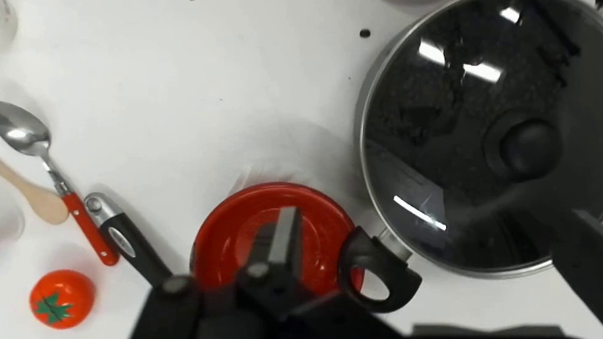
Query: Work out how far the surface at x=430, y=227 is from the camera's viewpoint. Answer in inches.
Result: 16.4
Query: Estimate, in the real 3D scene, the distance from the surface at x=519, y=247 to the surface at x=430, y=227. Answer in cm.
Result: 8.2
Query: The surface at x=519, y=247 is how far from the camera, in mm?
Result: 407
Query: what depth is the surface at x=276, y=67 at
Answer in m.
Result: 0.466
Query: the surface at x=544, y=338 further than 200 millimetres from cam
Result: no
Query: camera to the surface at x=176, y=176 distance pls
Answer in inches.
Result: 19.2
